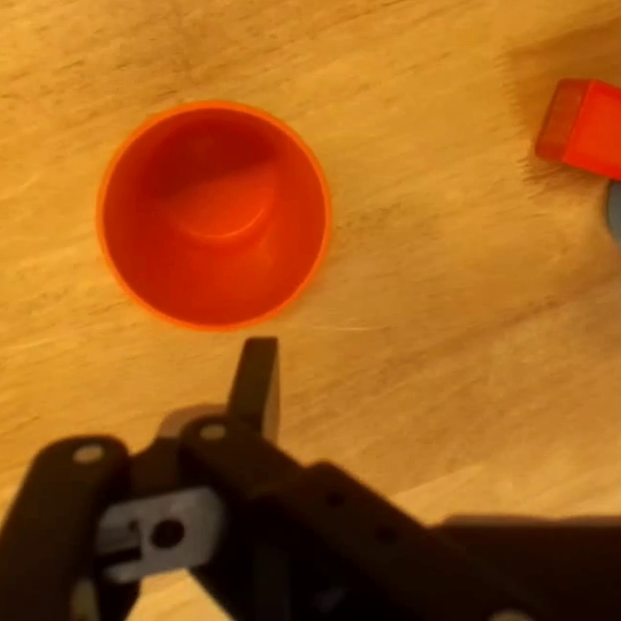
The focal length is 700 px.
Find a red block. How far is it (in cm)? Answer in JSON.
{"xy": [598, 126], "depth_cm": 30.7}
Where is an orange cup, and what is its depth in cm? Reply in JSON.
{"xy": [212, 209], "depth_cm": 31.8}
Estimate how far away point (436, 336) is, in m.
0.356
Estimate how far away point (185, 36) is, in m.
0.298
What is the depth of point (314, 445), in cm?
36.3
